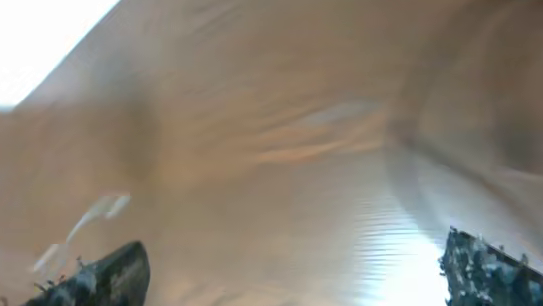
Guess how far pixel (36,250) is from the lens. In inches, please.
I'd say 41.1 inches.
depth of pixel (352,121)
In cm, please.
Roughly 33.7 centimeters from the viewpoint.
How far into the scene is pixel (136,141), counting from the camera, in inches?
Close to 25.3 inches.
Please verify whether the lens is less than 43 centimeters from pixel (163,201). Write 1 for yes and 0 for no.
0
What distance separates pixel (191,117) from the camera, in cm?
It's roughly 51.6 centimeters from the lens.
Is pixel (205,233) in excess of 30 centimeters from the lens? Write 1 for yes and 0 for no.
1
